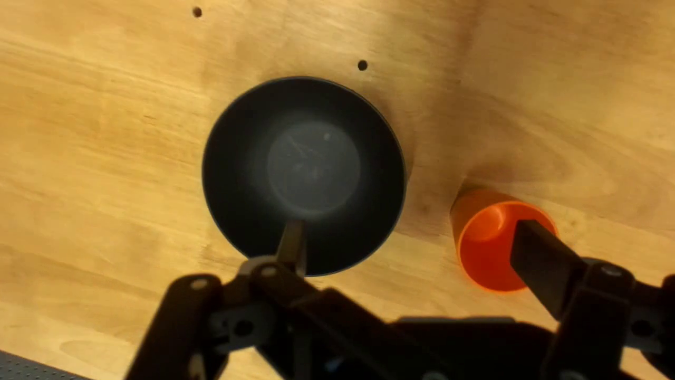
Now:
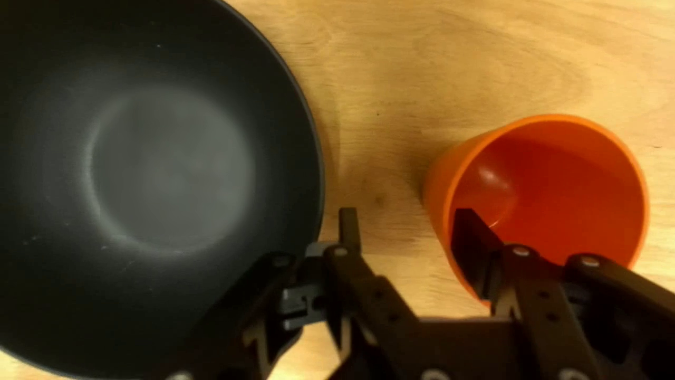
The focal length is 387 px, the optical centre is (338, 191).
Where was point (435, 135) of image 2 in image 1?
[468, 180]
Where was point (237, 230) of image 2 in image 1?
[341, 206]
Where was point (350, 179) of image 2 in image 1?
[412, 193]
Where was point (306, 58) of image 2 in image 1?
[404, 120]
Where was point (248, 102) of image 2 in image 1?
[367, 142]
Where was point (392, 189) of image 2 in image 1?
[434, 204]
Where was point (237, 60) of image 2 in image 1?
[370, 126]
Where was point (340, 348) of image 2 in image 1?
on the gripper
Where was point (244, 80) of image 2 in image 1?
[370, 133]
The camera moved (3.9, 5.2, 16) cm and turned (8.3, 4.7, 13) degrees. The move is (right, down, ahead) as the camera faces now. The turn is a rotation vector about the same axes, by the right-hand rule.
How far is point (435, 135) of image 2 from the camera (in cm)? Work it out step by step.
Match in image 1: (468, 180)
Lens distortion: small
Corrected for the turn = (468, 180) rotated by (-8.3, -4.7, -13) degrees = (435, 211)
Shift in y = 211 - 135 = 76 px
Pixels from centre = 211 - 191 = 20 px
Depth = (focal length · move down - pixels from centre · move ahead) / shift = (387 · 5.2 - 20 · 16) / 76 = (2012.4 - 320) / 76 = 1692.4 / 76 = 22.3 cm
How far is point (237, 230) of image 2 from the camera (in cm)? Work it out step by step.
Match in image 1: (341, 206)
Lens distortion: small
Corrected for the turn = (341, 206) rotated by (-8.3, -4.7, -13) degrees = (319, 265)
Shift in x = 319 - 237 = 82 px
Pixels from centre = 319 - 338 = -19 px
Depth = (focal length · move right - pixels from centre · move ahead) / shift = (387 · 3.9 - (-19) · 16) / 82 = (1509.3 - (-304)) / 82 = 1813.3 / 82 = 22.1 cm
